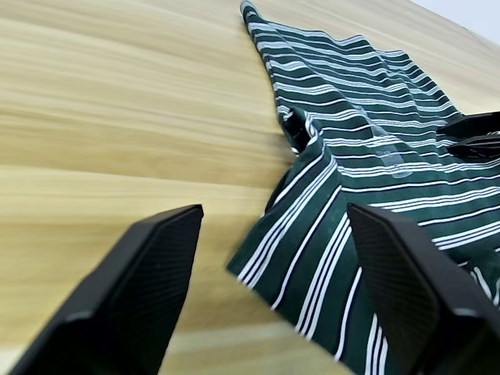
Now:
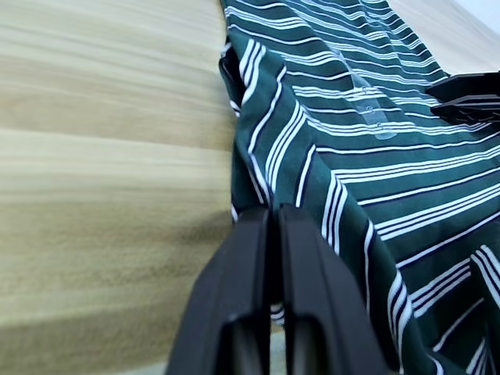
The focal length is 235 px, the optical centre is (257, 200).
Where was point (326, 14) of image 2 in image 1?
[352, 74]
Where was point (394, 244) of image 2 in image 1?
hidden
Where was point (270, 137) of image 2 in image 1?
[311, 181]
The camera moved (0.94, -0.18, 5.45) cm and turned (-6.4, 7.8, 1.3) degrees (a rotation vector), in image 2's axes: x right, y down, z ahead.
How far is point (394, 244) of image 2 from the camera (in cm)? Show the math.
Same point in image 1: hidden, so can't triangulate
Estimated depth ~ 13.7 cm
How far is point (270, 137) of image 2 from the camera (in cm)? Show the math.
Same point in image 1: (311, 181)
Lens distortion: small
With the camera's turn undone = (311, 181) rotated by (6.4, -7.8, -1.3) degrees = (278, 154)
Shift in y = 154 - 137 = 17 px
Pixels from centre = 154 - 200 = -46 px
Depth = (focal length * move down - pixels from centre * move ahead) / shift = (235 * (-0.18) - (-46) * 5.45) / 17 = (-42.3 - (-250.7)) / 17 = 208.4 / 17 = 12.3 cm
